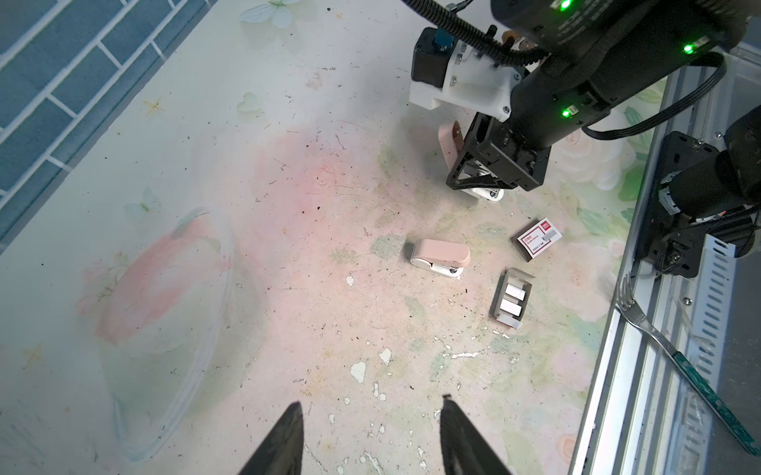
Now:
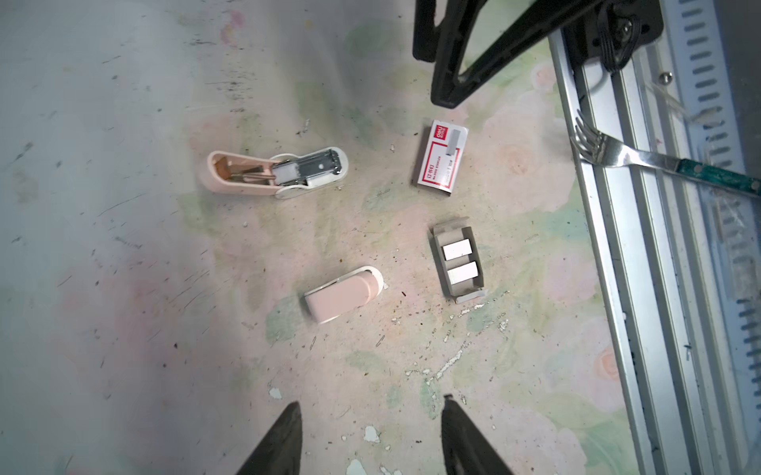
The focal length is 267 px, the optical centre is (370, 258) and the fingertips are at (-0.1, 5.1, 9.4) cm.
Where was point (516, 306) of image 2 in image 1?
[529, 356]
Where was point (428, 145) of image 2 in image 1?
[535, 226]
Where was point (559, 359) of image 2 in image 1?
[536, 413]
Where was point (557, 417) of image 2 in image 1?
[511, 453]
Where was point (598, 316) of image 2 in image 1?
[577, 408]
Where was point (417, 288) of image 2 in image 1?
[476, 294]
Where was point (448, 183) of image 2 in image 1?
[533, 252]
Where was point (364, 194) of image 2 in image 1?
[481, 222]
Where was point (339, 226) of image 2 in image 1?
[455, 226]
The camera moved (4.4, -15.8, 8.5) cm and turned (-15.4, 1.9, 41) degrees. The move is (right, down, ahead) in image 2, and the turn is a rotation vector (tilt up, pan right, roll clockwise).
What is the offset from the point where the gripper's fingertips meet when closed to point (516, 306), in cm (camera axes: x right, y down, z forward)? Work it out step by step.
In image 1: (529, 356)
Lens distortion: small
Without the rotation = (529, 356) rotated by (15.4, -1.9, -41) degrees = (518, 165)
Disparity in y = 165 - 306 = -141 px
Pixels from centre = 165 - 258 = -93 px
Depth = (focal length * move down - pixels from centre * move ahead) / disparity = (267 * (-15.8) - (-93) * 8.5) / (-141) = (-4218.6 - (-790.5)) / (-141) = -3428.1 / (-141) = 24.3 cm
Right of the camera ≈ 13.3 cm
Down from the camera ≈ 4.0 cm
From the fingertips = (right, down, depth) - fingertips = (13.3, 4.0, 24.3) - (-0.1, 5.1, 9.4) = (13.4, -1.1, 14.9) cm
Between the fingers? no
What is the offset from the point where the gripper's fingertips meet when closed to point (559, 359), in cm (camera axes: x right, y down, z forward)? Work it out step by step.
In image 1: (536, 413)
Lens distortion: small
Without the rotation = (536, 413) rotated by (15.4, -1.9, -41) degrees = (549, 204)
Disparity in y = 204 - 359 = -155 px
Pixels from centre = 204 - 258 = -54 px
Depth = (focal length * move down - pixels from centre * move ahead) / disparity = (267 * (-15.8) - (-54) * 8.5) / (-155) = (-4218.6 - (-459)) / (-155) = -3759.6 / (-155) = 24.3 cm
Right of the camera ≈ 17.3 cm
Down from the camera ≈ 8.5 cm
From the fingertips = (right, down, depth) - fingertips = (17.3, 8.5, 24.3) - (-0.1, 5.1, 9.4) = (17.4, 3.4, 14.9) cm
Between the fingers? no
